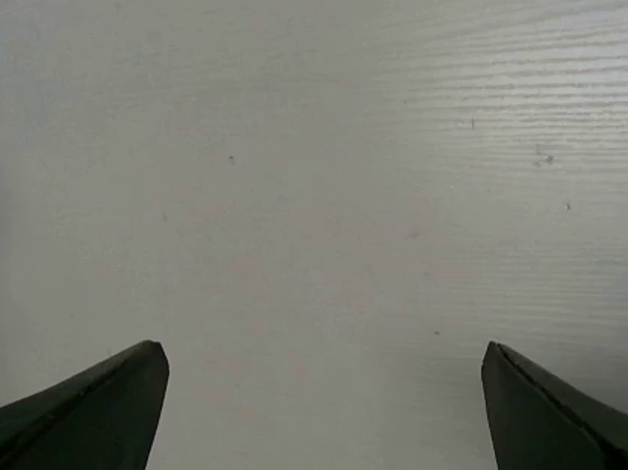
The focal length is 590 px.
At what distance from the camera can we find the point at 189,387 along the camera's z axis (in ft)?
1.330

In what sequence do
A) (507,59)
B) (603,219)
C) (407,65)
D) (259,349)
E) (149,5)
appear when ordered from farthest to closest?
(149,5) > (259,349) > (407,65) > (507,59) > (603,219)

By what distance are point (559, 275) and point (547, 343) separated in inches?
1.31

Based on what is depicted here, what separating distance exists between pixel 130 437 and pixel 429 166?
216 millimetres

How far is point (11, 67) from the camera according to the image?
1.601ft

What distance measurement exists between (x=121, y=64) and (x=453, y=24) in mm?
235

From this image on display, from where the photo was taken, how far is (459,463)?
300 millimetres

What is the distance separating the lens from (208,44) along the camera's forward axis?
376 millimetres

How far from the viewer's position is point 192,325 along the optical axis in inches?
15.72

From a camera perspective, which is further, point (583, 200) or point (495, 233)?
point (495, 233)

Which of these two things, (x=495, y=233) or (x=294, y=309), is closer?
(x=495, y=233)

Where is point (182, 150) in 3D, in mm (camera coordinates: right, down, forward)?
(-84, -54, 394)

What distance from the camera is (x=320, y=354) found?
0.345 metres

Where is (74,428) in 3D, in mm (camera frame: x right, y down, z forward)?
(-41, 33, 101)

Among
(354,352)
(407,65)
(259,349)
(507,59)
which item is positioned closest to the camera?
(507,59)

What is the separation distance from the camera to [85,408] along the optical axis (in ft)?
0.343

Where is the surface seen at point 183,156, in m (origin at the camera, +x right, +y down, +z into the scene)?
(-0.083, -0.050, 0.394)

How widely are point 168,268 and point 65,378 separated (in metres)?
0.158

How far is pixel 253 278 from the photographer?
36.9 cm

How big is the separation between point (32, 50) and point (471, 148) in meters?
0.355

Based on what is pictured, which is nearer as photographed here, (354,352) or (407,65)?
(407,65)

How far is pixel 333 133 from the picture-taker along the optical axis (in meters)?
0.331

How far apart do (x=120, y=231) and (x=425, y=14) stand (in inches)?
10.15
